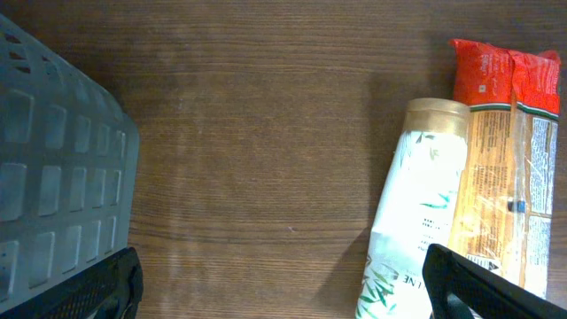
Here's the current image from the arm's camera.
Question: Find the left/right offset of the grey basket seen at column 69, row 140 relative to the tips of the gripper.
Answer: That's 12.7 cm to the left.

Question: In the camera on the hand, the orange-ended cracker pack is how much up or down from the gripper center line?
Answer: Looks like 3.1 cm up.

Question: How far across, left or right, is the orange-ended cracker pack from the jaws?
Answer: Close to 18.0 cm to the right.

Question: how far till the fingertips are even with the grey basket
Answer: The grey basket: 8.6 cm.

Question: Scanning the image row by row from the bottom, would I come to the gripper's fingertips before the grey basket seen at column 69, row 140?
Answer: Yes.

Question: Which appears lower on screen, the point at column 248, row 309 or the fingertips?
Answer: The point at column 248, row 309 is lower in the photo.

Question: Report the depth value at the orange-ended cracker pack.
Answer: Roughly 22.9 cm.

